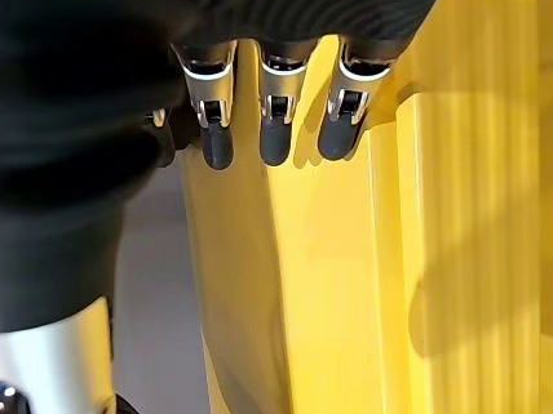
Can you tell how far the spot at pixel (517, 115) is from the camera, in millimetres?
Approximately 134 millimetres.
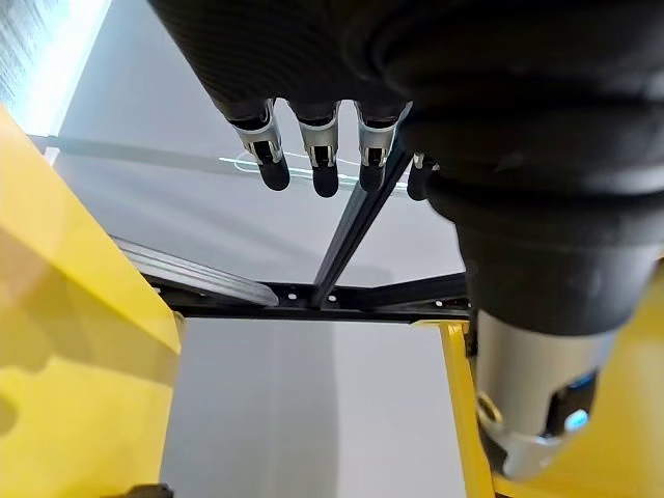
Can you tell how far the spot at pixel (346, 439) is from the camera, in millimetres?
Approximately 806 millimetres.
